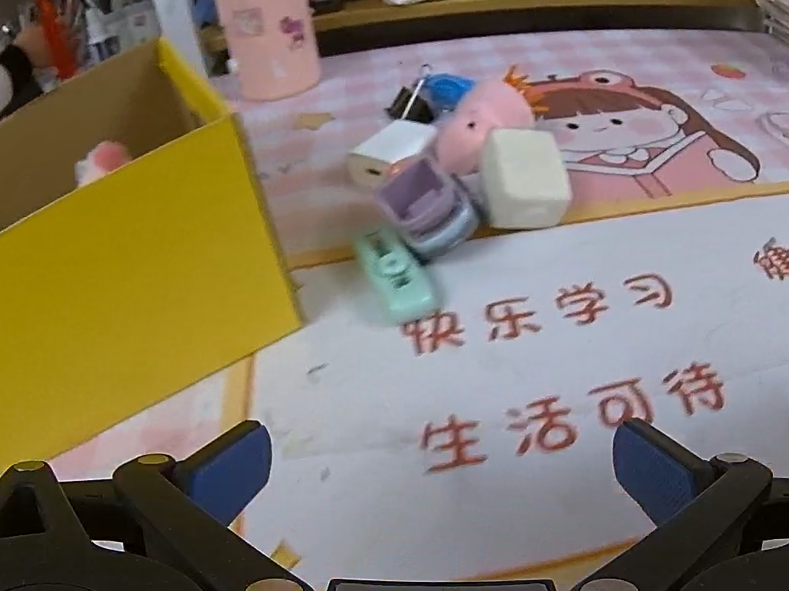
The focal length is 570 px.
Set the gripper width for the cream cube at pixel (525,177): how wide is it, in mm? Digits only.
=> 49
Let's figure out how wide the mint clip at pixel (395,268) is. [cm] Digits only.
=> 2.7
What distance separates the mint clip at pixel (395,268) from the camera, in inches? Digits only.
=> 11.0
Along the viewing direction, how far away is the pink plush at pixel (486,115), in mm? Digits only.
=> 343
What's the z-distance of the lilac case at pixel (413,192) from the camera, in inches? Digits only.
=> 11.3
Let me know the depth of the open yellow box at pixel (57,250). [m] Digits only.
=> 0.180
